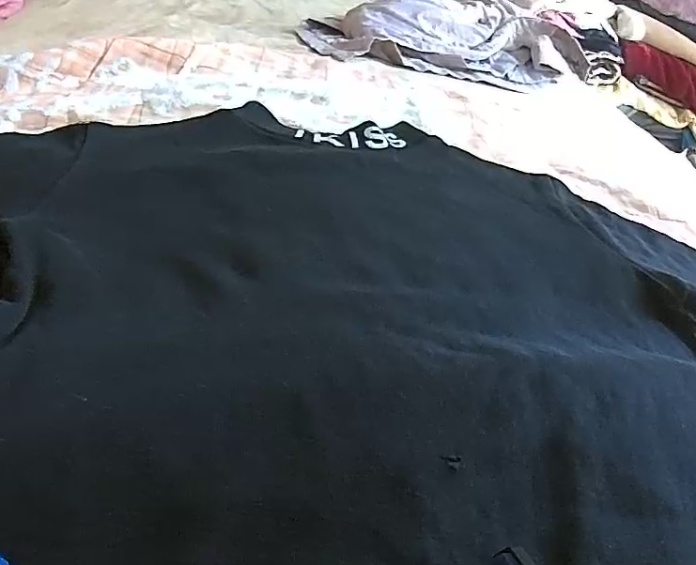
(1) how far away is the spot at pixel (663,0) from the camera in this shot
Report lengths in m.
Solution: 1.576
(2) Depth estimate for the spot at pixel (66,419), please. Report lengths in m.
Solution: 0.157
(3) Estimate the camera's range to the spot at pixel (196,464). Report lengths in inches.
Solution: 6.3
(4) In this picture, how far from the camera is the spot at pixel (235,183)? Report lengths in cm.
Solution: 33.5
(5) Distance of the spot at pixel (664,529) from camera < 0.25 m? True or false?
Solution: true
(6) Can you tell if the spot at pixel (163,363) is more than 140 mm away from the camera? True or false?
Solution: true
